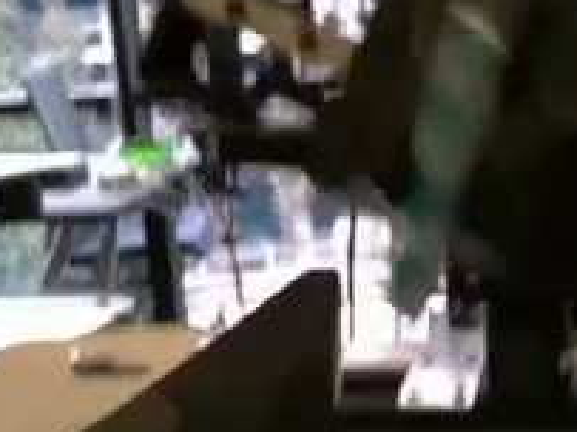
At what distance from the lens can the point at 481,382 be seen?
2.019 feet

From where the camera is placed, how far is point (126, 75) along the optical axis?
3336 millimetres

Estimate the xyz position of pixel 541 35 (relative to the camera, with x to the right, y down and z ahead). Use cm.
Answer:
(5.3, -3.8, 18.7)

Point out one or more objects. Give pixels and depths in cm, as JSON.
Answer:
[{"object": "spoon", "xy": [456, 152], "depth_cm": 18.8}]

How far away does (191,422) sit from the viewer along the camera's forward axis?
0.070 meters

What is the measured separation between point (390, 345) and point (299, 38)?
504 millimetres

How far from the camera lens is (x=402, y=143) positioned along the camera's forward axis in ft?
0.653

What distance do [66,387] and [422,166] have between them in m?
0.467

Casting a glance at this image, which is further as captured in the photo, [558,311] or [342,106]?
[558,311]

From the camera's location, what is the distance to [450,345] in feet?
2.231

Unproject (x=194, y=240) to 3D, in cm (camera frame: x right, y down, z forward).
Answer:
(-23.9, 6.0, 250.0)

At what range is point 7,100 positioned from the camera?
3418mm

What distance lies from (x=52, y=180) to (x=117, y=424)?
2.215 meters

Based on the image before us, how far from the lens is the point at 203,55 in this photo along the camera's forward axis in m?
0.234

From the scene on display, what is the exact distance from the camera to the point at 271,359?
81 millimetres

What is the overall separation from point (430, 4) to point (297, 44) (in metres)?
0.041
